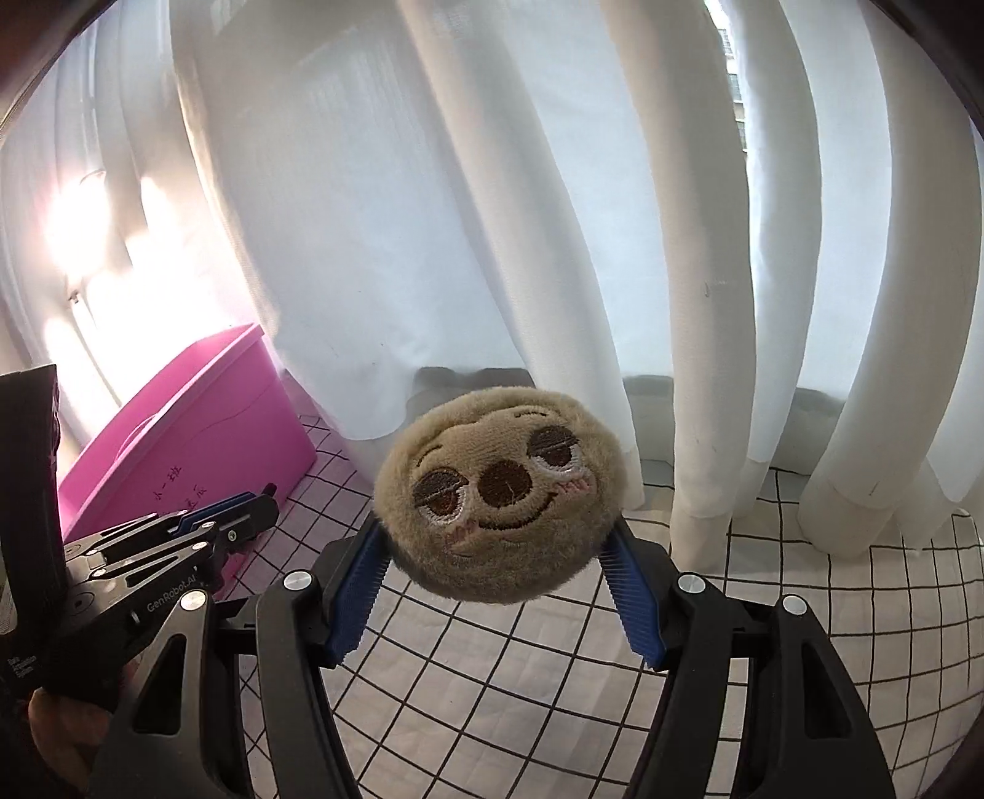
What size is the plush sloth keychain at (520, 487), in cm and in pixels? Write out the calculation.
Physical size ~ 6.8 cm
Endpoints: (390, 538), (619, 450)
Apparent size = sqrt((619 - 390)**2 + (538 - 450)**2) = 245 px
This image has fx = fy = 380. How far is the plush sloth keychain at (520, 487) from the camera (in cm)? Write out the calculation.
Distance = focal length * physical size / apparent size = 380 * 6.8 / 245 = 10.5 cm
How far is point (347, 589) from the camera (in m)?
0.077
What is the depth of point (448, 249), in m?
0.288
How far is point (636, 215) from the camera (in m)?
0.219
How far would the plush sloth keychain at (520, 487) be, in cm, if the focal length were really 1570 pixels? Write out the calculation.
Distance = focal length * physical size / apparent size = 1570 * 6.8 / 245 = 43.6 cm
